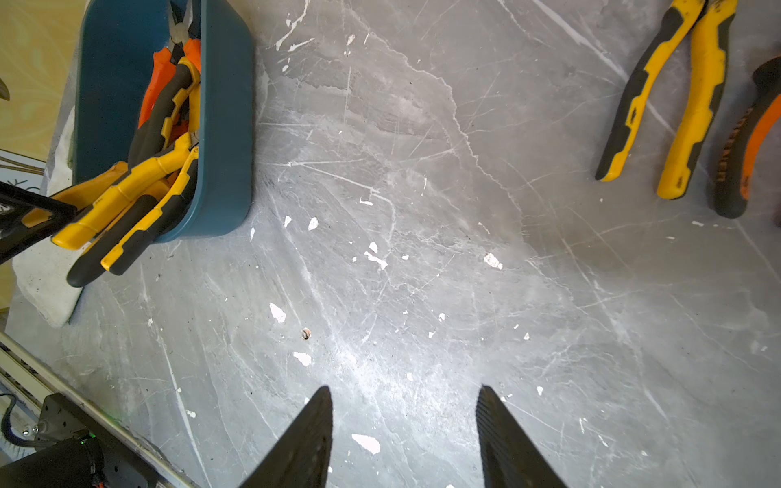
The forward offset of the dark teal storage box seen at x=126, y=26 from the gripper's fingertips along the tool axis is 28 cm.
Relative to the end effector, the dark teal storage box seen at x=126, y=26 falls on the left.
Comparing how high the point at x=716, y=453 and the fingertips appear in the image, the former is lower.
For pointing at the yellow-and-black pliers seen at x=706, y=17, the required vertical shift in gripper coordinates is up.
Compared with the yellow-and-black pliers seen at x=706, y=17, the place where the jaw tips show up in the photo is lower.
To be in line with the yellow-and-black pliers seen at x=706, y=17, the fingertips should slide 20 cm right.
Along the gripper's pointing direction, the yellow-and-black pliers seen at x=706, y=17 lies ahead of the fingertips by 16 cm.
